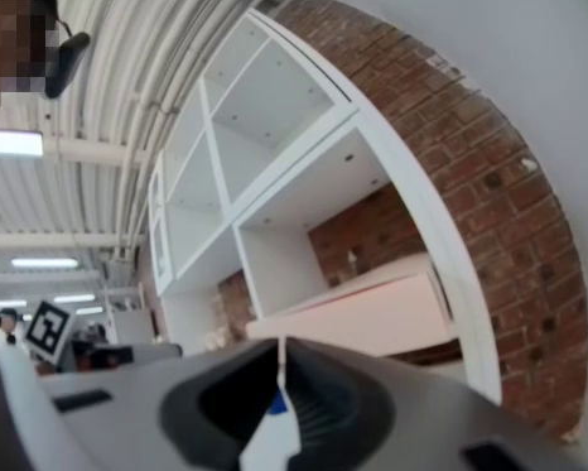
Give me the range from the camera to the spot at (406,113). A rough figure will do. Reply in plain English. From the lens, the spot at (406,113) is about 43 cm away.
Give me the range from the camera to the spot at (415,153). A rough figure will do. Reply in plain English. From the lens, the spot at (415,153) is about 42 cm away.
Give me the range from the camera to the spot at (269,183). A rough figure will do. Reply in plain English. From the lens, the spot at (269,183) is about 29 cm away.
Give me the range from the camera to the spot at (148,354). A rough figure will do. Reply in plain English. From the lens, the spot at (148,354) is about 15 cm away.
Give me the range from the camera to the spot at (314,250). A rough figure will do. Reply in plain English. From the lens, the spot at (314,250) is about 60 cm away.
